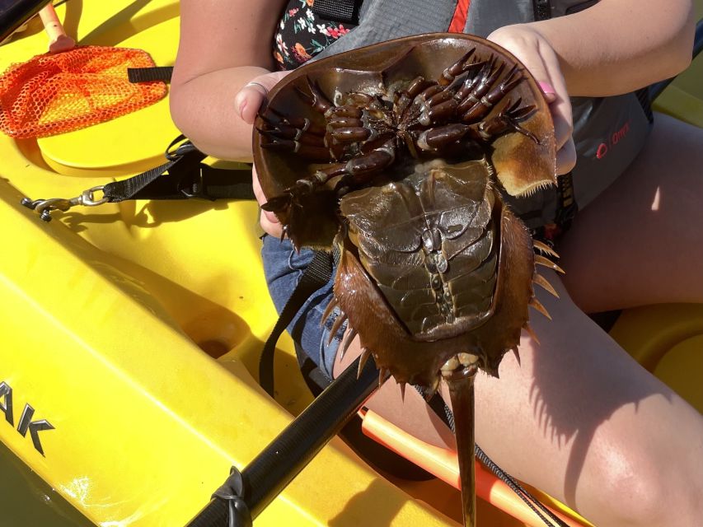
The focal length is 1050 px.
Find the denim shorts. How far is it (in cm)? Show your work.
Position in the image: (311, 310)
Edge pixels: (271, 236), (330, 380)
Apparent span = sqrt((330 - 271)**2 + (380 - 236)**2) = 156 px
Real span ~ 12.9 cm
Distance = focal length * real span / apparent span = 1050 * 12.9 / 156 = 86.8 cm
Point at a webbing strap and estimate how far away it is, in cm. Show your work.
Position in the image: (182, 180)
Edge pixels: (105, 185), (250, 175)
Apparent span = sqrt((250 - 105)**2 + (185 - 175)**2) = 145 px
Real span ~ 13.5 cm
Distance = focal length * real span / apparent span = 1050 * 13.5 / 145 = 97.8 cm
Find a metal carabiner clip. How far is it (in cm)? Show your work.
Position in the image: (64, 202)
Edge pixels: (22, 204), (106, 196)
Apparent span = sqrt((106 - 22)**2 + (204 - 196)**2) = 84 px
Real span ~ 7.7 cm
Distance = focal length * real span / apparent span = 1050 * 7.7 / 84 = 96.2 cm
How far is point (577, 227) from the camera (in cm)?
89.3
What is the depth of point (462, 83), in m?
0.637
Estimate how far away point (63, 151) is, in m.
1.083
